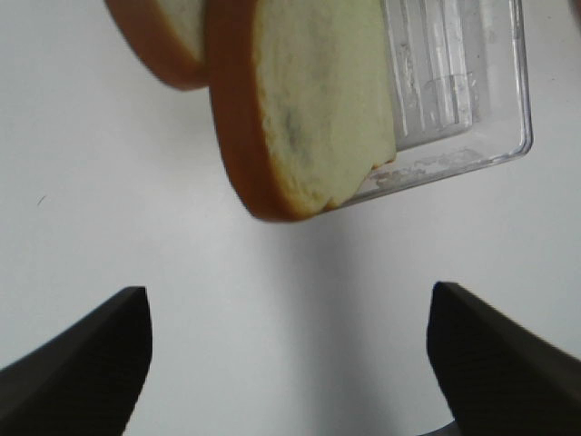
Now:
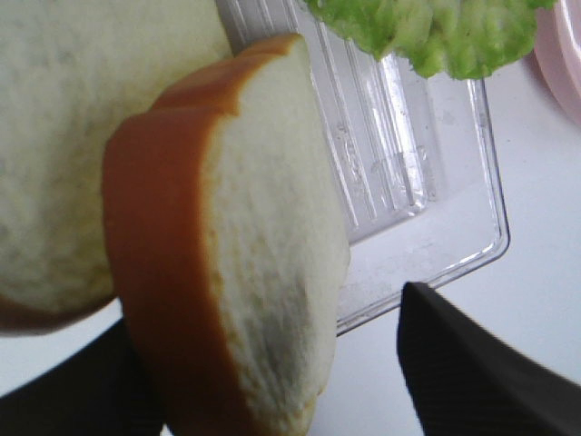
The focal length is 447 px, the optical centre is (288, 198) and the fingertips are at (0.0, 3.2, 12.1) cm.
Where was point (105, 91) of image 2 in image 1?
out of view
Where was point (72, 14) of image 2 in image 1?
out of view
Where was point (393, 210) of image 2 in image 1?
[439, 126]
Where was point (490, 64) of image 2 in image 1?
out of view
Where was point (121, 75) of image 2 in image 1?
out of view
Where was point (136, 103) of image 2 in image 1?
out of view
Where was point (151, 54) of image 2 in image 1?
out of view
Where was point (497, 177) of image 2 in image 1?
[526, 87]
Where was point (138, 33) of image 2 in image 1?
out of view
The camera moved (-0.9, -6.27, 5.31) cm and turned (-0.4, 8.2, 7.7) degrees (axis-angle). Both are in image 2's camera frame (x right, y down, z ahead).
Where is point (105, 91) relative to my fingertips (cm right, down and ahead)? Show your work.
Same point in image 1: out of view, so can't triangulate
Depth ≈ 10.9 cm
Right of the camera = (x - centre x) * depth / focal length = (105 - 288) * 10.9 / 447 = -4.5 cm
Down from the camera = (y - centre y) * depth / focal length = (91 - 198) * 10.9 / 447 = -2.6 cm
Offset = (right, down, depth) - fingertips = (-4.5, -2.6, 10.9) - (0.0, 3.2, 12.1) = (-4.5, -5.8, -1.2) cm
Between the fingers? no
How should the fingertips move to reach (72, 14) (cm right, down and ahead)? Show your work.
Same point in image 1: out of view, so can't triangulate
Depth ≈ 10.3 cm
Right of the camera = (x - centre x) * depth / focal length = (72 - 288) * 10.3 / 447 = -5.0 cm
Down from the camera = (y - centre y) * depth / focal length = (14 - 198) * 10.3 / 447 = -4.2 cm
Offset = (right, down, depth) - fingertips = (-5.0, -4.2, 10.3) - (0.0, 3.2, 12.1) = (-5.0, -7.4, -1.8) cm
Between the fingers? no
